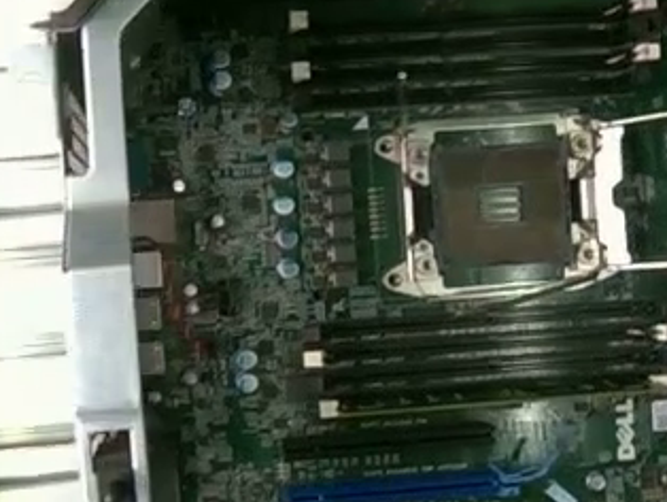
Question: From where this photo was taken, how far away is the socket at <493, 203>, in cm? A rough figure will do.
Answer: Estimated at 37 centimeters.

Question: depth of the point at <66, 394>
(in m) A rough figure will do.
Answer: Depth: 0.35 meters.

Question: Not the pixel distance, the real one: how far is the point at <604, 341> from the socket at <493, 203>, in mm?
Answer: Somewhere around 75 millimeters.

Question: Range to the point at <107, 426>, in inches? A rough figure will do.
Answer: I'd estimate 8 inches.

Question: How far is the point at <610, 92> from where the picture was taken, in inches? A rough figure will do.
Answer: It's roughly 15 inches from the lens.

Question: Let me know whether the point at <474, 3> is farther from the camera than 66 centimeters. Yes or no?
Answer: No.

